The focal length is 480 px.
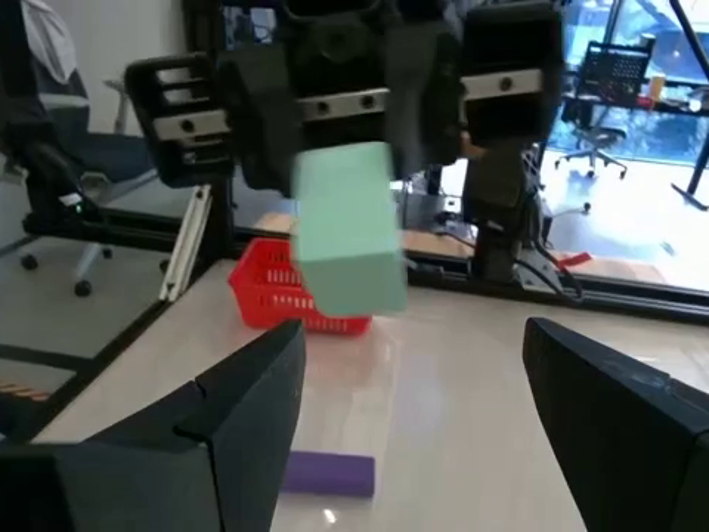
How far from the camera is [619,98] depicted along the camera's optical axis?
337.4 cm

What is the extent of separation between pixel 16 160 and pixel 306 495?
57.3 cm

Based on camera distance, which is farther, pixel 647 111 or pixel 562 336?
pixel 647 111

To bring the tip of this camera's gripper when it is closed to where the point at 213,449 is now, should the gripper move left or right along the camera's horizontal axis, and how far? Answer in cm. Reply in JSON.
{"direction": "left", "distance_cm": 3.4}

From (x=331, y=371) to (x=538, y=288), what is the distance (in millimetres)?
285

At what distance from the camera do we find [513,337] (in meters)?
0.512

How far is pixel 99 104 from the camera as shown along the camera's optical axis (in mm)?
2381

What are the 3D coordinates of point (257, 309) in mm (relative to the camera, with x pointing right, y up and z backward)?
(-96, -43, -486)

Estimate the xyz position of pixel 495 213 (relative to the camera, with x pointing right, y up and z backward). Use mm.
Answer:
(167, 62, -558)

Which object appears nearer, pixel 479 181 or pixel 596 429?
pixel 596 429

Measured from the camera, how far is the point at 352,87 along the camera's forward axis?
207 millimetres

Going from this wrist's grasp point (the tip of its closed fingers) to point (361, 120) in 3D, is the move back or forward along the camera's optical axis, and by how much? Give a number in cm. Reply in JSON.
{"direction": "forward", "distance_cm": 10.8}

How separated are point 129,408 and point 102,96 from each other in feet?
7.917

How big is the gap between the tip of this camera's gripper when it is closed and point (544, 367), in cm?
2.6

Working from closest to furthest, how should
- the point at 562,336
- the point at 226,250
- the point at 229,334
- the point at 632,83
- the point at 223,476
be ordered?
the point at 223,476 → the point at 562,336 → the point at 229,334 → the point at 226,250 → the point at 632,83

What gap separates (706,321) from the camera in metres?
0.545

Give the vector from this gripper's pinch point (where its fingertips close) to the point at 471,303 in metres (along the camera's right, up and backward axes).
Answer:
(0.125, -0.028, -0.464)

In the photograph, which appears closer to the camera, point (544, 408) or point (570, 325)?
point (544, 408)

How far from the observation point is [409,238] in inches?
28.62

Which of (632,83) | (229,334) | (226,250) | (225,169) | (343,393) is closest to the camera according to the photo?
(225,169)

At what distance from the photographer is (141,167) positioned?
6.741 ft

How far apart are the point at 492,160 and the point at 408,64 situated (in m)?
0.383

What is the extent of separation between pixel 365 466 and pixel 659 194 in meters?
4.077

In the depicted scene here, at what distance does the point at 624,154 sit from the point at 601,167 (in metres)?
0.193

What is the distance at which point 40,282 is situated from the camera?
2121 millimetres

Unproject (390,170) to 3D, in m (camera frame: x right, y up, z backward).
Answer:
(0.012, 0.030, -0.150)

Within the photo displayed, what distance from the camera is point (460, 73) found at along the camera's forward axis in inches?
7.58
